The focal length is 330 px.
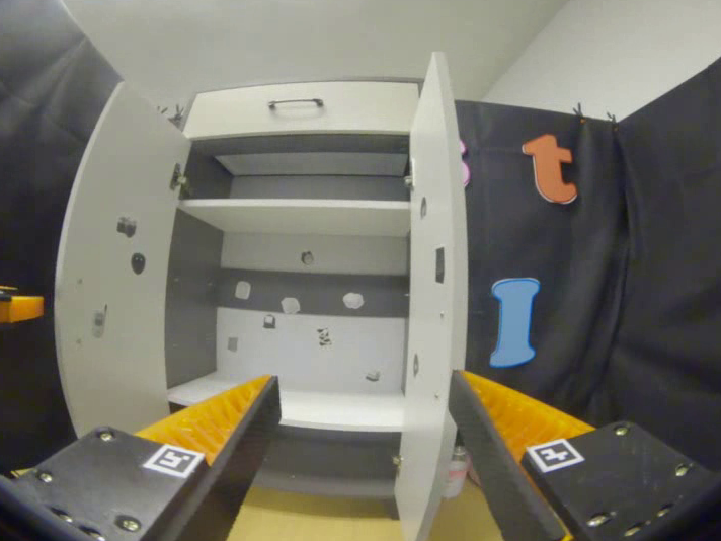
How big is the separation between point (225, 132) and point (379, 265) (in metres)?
0.52

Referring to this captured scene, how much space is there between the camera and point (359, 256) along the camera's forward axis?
0.83 m

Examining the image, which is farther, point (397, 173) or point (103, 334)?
point (397, 173)

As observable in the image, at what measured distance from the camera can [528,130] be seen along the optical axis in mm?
904

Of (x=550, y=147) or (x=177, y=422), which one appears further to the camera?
(x=550, y=147)

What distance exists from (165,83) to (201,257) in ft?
7.64

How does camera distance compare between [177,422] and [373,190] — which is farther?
[373,190]

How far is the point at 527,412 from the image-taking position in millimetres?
106

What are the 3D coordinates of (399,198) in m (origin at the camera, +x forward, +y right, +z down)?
(0.810, 0.101, -0.210)

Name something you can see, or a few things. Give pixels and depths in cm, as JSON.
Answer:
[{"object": "shoe cabinet", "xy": [304, 276], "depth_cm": 83.0}]

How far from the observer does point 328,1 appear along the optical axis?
1262 millimetres

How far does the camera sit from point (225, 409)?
0.379 feet

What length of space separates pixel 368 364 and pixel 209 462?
0.75 metres

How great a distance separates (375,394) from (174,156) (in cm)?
76.1

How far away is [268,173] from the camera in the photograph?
2.634 feet

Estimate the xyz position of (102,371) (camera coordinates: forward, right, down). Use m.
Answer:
(0.337, -0.369, 0.176)

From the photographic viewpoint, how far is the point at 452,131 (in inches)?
11.50

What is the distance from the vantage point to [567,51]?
107.9 cm
